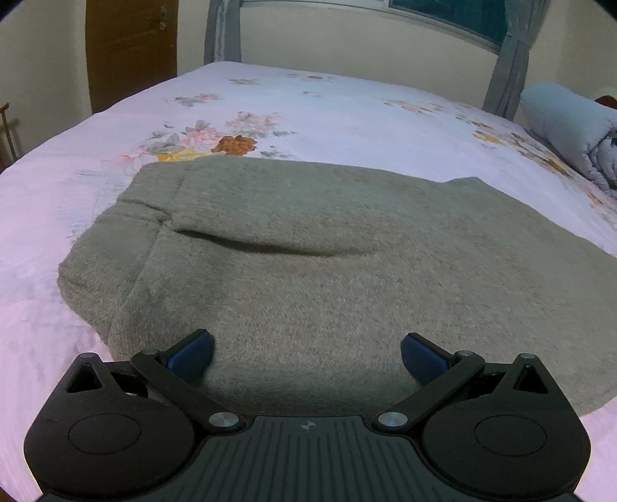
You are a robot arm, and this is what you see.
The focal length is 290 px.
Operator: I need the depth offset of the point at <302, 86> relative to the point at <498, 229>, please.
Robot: 44.5 centimeters
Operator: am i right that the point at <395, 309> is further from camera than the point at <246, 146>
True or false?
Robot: False
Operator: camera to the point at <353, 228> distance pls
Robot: 20.4 centimeters
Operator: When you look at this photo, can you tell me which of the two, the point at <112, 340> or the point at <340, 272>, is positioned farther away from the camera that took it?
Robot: The point at <340, 272>
